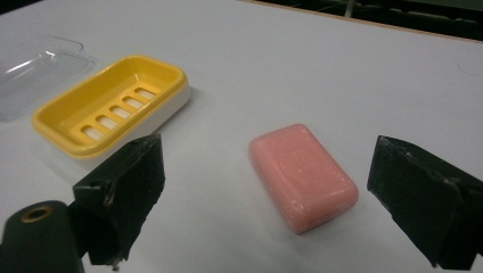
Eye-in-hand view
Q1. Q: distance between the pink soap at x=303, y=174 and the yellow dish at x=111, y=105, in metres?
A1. About 0.211 metres.

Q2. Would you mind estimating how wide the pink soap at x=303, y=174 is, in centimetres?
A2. About 5.3 centimetres.

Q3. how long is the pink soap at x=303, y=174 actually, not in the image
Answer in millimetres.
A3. About 78 millimetres.

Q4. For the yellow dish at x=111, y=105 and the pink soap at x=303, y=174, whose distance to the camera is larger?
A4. The yellow dish.

